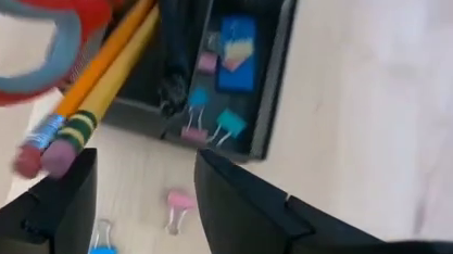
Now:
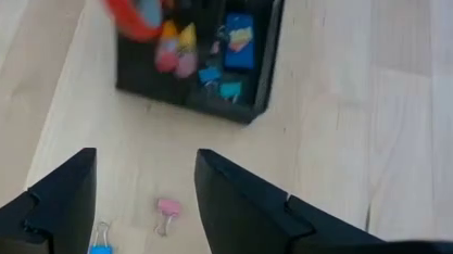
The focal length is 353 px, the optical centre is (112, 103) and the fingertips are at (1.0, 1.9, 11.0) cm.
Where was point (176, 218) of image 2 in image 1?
[189, 213]
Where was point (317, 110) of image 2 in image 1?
[360, 83]
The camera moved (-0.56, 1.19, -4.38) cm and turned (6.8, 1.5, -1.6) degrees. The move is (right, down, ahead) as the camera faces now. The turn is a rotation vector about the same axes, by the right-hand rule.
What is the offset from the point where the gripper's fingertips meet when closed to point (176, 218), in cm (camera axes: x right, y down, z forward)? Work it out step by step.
Same point in image 1: (189, 213)
Lens distortion: small
Without the rotation = (189, 213) rotated by (-6.8, -1.5, 1.6) degrees = (179, 262)
Shift in y = 262 − 218 = 44 px
Pixels from centre = 262 − 103 = 159 px
Depth = (focal length × move down − pixels from centre × move ahead) ÷ shift = (353 × 1.19 − 159 × (-4.38)) ÷ 44 = (420.07 − (-696.42)) ÷ 44 = 1116.49 ÷ 44 = 25.4 cm
Right of the camera = (x − centre x) × depth ÷ focal length = (176 − 112) × 25.4 ÷ 353 = 4.6 cm
Down from the camera = (y − centre y) × depth ÷ focal length = (218 − 103) × 25.4 ÷ 353 = 8.3 cm
From the fingertips = (right, down, depth) − fingertips = (4.6, 8.3, 25.4) − (1.0, 1.9, 11.0) = (3.6, 6.4, 14.4) cm
Between the fingers? no
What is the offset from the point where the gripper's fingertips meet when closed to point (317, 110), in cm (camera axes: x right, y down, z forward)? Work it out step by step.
Same point in image 1: (360, 83)
Lens distortion: small
Without the rotation = (360, 83) rotated by (-6.8, -1.5, 1.6) degrees = (347, 132)
Shift in x = 347 − 317 = 30 px
Pixels from centre = 347 − 112 = 235 px
Depth = (focal length × move right − pixels from centre × move ahead) ÷ shift = (353 × (-0.56) − 235 × (-4.38)) ÷ 30 = (-197.68 − (-1029.3)) ÷ 30 = 831.62 ÷ 30 = 27.7 cm
Right of the camera = (x − centre x) × depth ÷ focal length = (317 − 112) × 27.7 ÷ 353 = 16.1 cm
Down from the camera = (y − centre y) × depth ÷ focal length = (110 − 103) × 27.7 ÷ 353 = 0.5 cm
From the fingertips = (right, down, depth) − fingertips = (16.1, 0.5, 27.7) − (1.0, 1.9, 11.0) = (15.1, -1.4, 16.7) cm
Between the fingers? no
